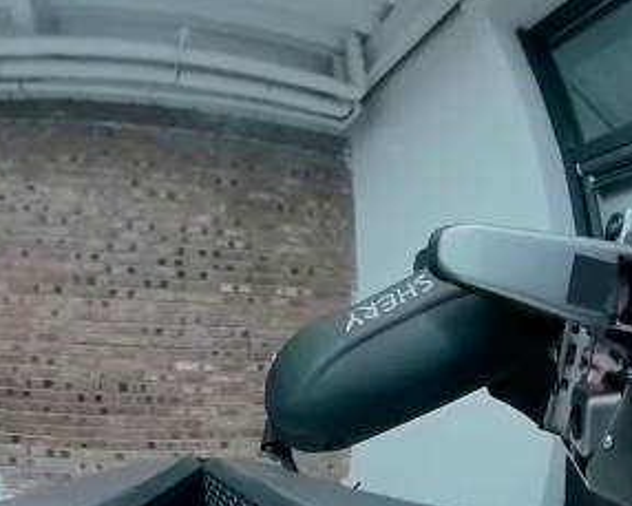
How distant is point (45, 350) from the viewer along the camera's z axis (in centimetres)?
114.9

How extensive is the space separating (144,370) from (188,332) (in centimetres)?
29.0

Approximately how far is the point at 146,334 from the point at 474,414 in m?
1.48

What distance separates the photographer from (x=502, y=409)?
117.6 centimetres

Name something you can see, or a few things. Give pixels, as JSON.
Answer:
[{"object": "case", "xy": [401, 359]}]

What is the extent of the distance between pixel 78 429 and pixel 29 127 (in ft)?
5.36

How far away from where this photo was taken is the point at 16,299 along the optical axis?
112.3cm

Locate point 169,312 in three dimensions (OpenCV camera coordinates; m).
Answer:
(-0.703, 0.288, 1.495)

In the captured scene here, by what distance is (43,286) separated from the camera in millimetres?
1204

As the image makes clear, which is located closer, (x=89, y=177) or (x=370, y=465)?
(x=89, y=177)

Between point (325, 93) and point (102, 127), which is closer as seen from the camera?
point (102, 127)

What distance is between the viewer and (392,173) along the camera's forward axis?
190.5 centimetres

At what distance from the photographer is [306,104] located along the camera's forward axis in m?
1.81

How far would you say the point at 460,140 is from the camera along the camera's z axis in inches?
59.39

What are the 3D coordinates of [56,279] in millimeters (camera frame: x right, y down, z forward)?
(-1199, 100, 1244)

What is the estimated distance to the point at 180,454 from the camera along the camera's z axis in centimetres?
137.0

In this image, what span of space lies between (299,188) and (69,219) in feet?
4.25
